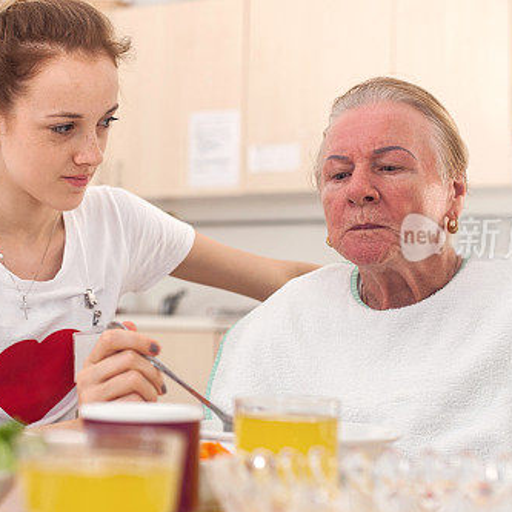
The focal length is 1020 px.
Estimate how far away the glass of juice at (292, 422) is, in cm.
93.8
